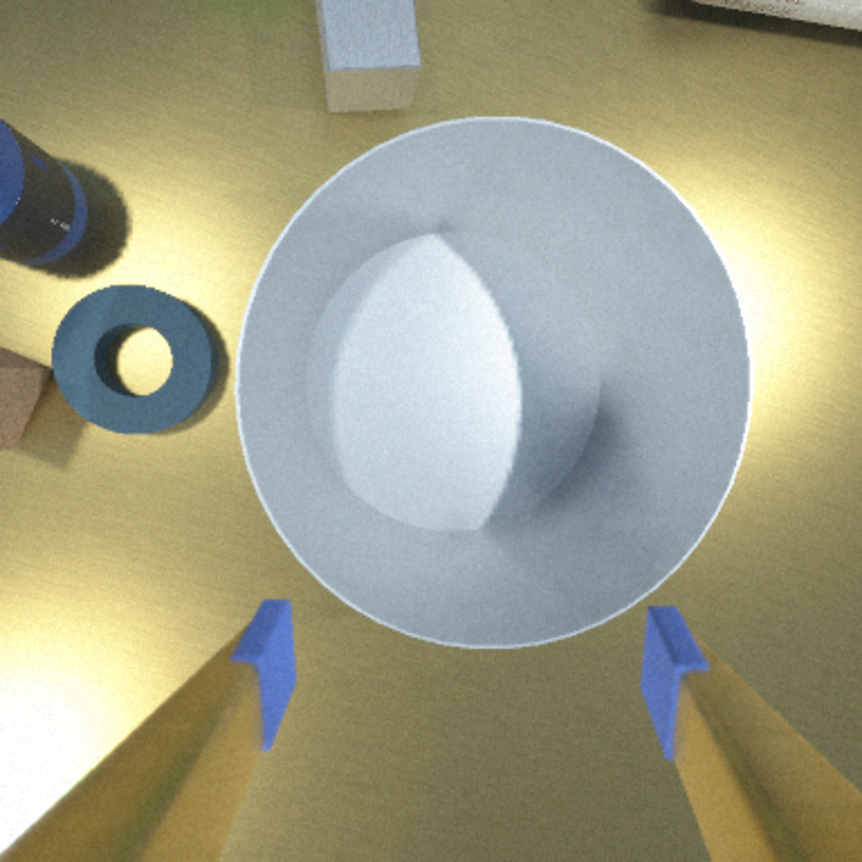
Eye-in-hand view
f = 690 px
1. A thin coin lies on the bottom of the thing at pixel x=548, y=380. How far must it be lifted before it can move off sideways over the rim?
4.0 inches.
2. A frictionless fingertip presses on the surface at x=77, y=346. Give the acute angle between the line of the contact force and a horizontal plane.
90°.
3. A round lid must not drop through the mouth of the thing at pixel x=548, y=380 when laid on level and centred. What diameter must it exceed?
7.2 inches.
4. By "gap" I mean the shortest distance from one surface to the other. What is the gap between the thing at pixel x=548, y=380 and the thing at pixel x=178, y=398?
1.4 inches.
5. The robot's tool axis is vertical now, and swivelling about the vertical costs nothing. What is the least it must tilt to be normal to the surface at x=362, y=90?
90°.
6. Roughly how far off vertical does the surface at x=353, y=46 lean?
90°.
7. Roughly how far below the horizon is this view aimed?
80°.
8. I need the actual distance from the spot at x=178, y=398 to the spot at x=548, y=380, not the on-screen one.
6.9 inches.
